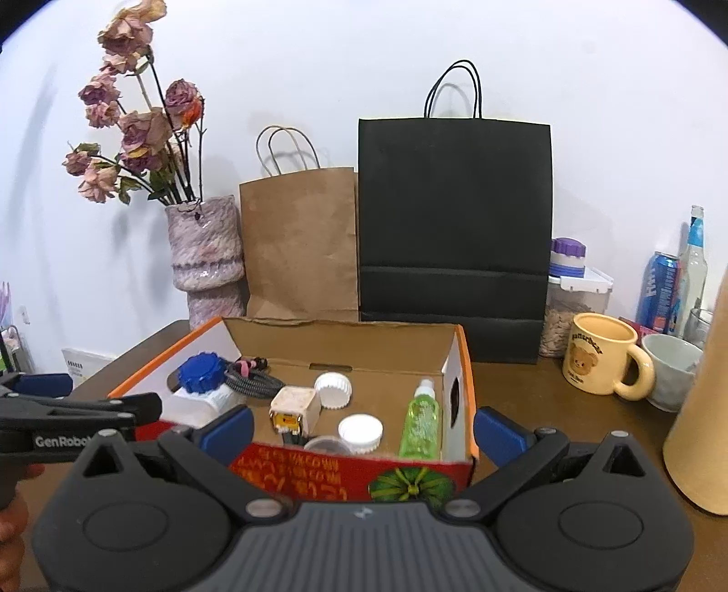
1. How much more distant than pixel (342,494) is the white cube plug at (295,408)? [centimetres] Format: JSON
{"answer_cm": 9.0}
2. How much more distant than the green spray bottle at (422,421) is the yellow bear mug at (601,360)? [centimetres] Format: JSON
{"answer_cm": 4.5}
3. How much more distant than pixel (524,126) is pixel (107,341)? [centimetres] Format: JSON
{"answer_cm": 47.0}
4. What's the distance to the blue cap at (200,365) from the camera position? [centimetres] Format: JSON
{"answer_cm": 32.6}
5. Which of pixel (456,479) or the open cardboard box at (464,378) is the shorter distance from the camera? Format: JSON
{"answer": "pixel (456,479)"}
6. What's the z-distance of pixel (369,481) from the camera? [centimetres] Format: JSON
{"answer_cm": 21.2}
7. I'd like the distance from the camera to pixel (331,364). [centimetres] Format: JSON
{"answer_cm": 45.3}
